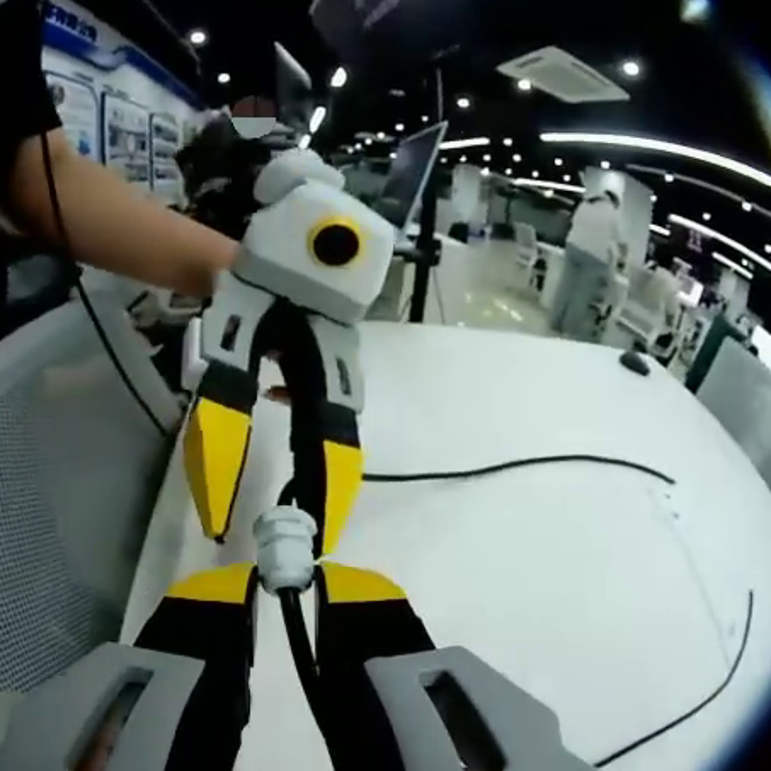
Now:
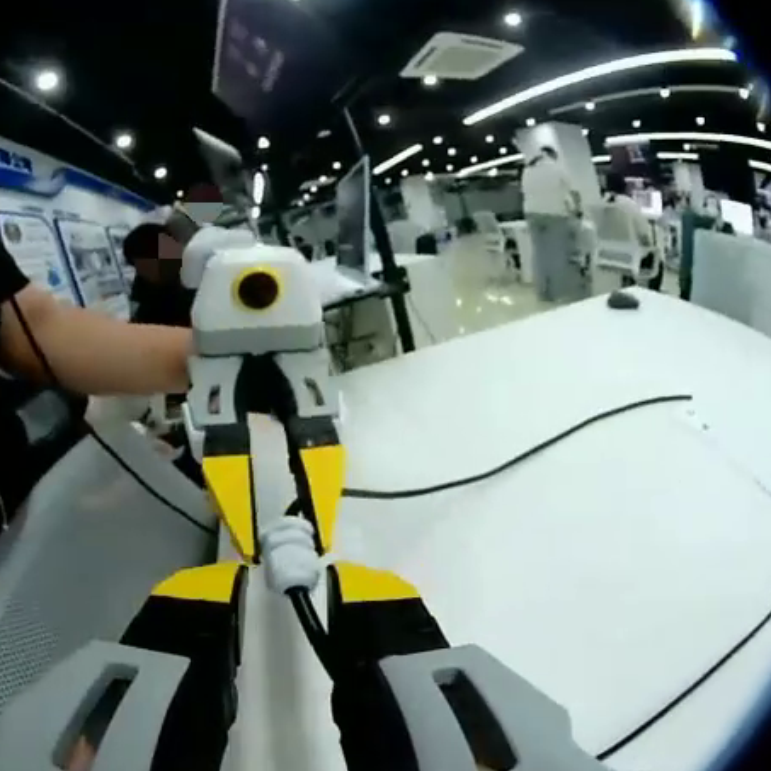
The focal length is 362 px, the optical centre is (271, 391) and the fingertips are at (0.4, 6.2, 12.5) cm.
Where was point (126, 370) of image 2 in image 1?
[145, 254]
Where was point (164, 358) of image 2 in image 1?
[191, 258]
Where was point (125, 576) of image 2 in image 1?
[71, 464]
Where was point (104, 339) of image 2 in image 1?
[133, 214]
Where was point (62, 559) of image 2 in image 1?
[7, 430]
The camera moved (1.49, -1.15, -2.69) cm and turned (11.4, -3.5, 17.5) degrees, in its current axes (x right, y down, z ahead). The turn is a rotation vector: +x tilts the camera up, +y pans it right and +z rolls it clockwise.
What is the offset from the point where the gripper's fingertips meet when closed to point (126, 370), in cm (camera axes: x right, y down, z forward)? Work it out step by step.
Same point in image 1: (145, 254)
Lens distortion: too large to triangulate
Estimated depth ~ 31.5 cm
Right of the camera ~ -13.3 cm
Down from the camera ~ -2.0 cm
From the fingertips = (right, down, depth) - fingertips = (-13.3, -2.0, 31.5) - (0.4, 6.2, 12.5) = (-13.7, -8.2, 19.0) cm
Between the fingers? no
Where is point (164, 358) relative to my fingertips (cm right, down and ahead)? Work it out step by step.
Same point in image 1: (191, 258)
Lens distortion: too large to triangulate
Estimated depth ~ 31.5 cm
Right of the camera ~ -9.6 cm
Down from the camera ~ -3.0 cm
From the fingertips = (right, down, depth) - fingertips = (-9.6, -3.0, 31.5) - (0.4, 6.2, 12.5) = (-10.0, -9.2, 19.0) cm
Between the fingers? no
